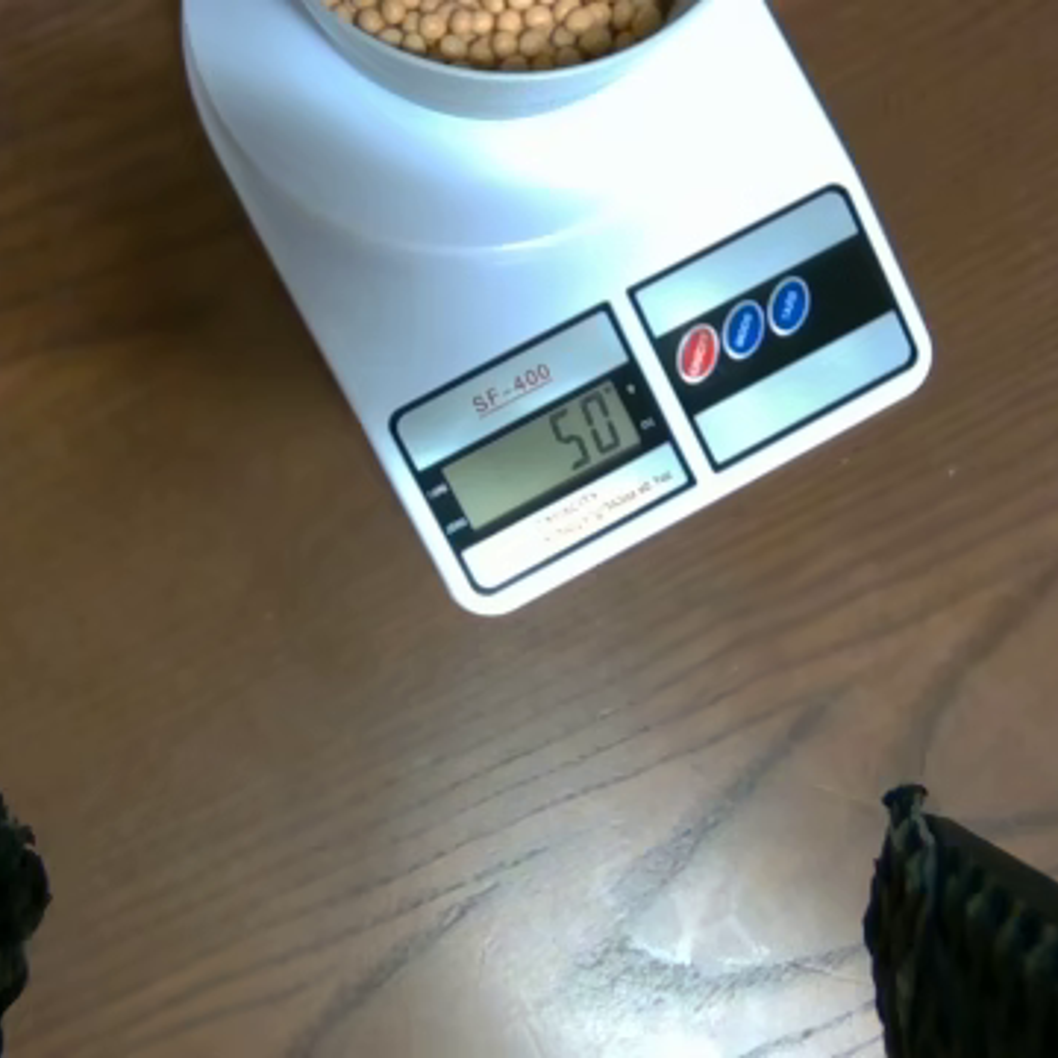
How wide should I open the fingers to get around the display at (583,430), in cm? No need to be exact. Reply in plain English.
The breadth of the display at (583,430) is about 2 centimetres.
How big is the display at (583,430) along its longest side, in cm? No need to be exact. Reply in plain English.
The length of the display at (583,430) is about 5 centimetres.
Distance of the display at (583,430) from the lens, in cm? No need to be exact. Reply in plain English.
Seen from the camera, the display at (583,430) lies at a depth of 26 centimetres.
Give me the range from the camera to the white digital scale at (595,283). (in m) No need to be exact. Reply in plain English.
The camera is separated from the white digital scale at (595,283) by 0.25 metres.
